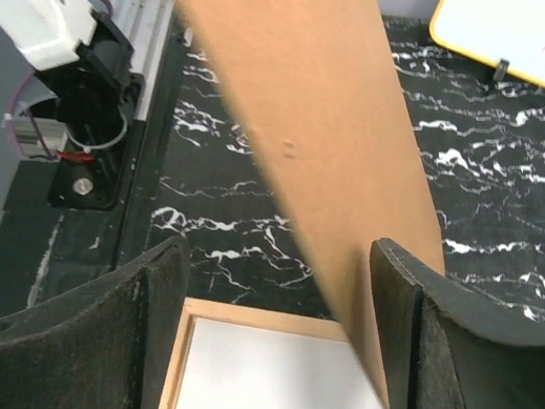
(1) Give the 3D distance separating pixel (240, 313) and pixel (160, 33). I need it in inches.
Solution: 17 inches
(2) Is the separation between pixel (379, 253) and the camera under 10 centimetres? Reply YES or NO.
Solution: NO
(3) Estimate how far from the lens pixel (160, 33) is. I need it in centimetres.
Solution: 64 centimetres
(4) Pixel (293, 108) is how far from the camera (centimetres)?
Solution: 13 centimetres
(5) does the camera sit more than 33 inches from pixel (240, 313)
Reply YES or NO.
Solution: NO
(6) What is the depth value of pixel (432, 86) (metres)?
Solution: 0.63 metres
